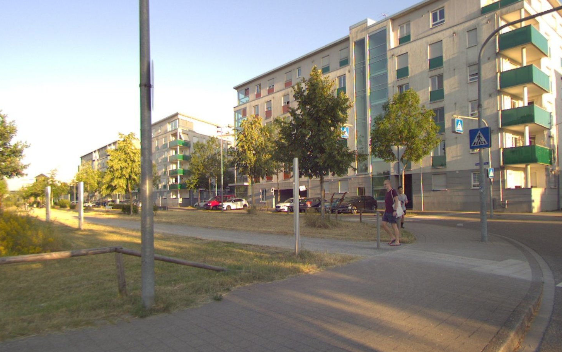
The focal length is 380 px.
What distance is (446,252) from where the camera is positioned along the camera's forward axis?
9.32 meters

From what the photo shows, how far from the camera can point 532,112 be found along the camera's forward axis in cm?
2941

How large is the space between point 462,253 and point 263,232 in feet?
24.6

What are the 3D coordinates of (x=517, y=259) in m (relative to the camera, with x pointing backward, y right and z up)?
(-8.44, 4.89, -1.68)

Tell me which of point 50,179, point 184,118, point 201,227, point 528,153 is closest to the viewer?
point 201,227

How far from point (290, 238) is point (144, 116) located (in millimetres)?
8550

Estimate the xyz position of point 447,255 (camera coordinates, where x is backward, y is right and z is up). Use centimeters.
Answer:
(-872, 360, -168)

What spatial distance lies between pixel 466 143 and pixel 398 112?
634 centimetres

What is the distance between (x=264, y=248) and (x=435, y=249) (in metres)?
4.20

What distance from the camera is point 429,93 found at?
35873 millimetres

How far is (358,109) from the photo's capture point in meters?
42.2

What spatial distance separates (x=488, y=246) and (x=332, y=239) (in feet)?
13.3

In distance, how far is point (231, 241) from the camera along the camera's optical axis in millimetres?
11292

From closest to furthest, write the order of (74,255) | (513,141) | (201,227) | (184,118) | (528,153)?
(74,255)
(201,227)
(528,153)
(513,141)
(184,118)

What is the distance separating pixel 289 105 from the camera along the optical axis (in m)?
17.1

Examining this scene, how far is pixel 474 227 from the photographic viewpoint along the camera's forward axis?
16329 mm

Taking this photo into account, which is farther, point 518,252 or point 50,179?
point 50,179

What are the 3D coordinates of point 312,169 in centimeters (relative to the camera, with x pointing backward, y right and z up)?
(-1652, 129, 26)

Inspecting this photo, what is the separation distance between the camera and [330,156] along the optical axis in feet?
50.9

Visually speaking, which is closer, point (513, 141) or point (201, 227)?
point (201, 227)

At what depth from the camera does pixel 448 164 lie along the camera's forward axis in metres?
34.3

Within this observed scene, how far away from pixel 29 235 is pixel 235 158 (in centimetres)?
1749

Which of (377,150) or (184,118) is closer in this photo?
(377,150)
